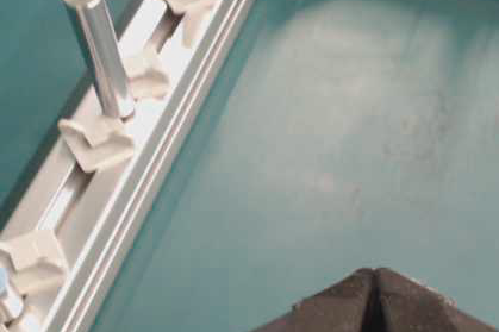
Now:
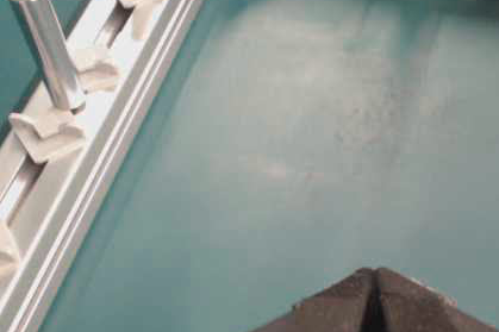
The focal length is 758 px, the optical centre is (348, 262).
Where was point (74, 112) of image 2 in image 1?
[124, 120]
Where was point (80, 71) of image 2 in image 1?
[130, 79]
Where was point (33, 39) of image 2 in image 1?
[87, 47]
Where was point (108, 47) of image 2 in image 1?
[158, 52]
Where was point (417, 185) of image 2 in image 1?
[467, 200]
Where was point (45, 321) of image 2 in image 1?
[91, 331]
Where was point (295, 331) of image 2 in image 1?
on the gripper
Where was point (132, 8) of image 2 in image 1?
[182, 15]
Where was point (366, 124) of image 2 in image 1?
[414, 136]
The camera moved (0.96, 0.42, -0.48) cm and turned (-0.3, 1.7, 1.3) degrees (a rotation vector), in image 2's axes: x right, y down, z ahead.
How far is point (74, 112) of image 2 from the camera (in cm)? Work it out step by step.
Same point in image 1: (124, 120)
Lens distortion: small
Without the rotation = (124, 120) rotated by (0.3, -1.7, -1.3) degrees = (96, 120)
Disparity in x = 96 − 74 = 22 px
Pixels from centre = 96 − 348 = -252 px
Depth = (focal length × move right − pixels from centre × move ahead) ÷ disparity = (758 × 0.96 − (-252) × (-0.48)) ÷ 22 = (727.68 − 120.96) ÷ 22 = 606.72 ÷ 22 = 27.6 cm
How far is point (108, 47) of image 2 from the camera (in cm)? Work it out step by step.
Same point in image 1: (158, 52)
Lens distortion: small
Without the rotation = (158, 52) rotated by (0.3, -1.7, -1.3) degrees = (129, 51)
Disparity in x = 129 − 108 = 21 px
Pixels from centre = 129 − 348 = -219 px
Depth = (focal length × move right − pixels from centre × move ahead) ÷ disparity = (758 × 0.96 − (-219) × (-0.48)) ÷ 21 = (727.68 − 105.12) ÷ 21 = 622.56 ÷ 21 = 29.6 cm
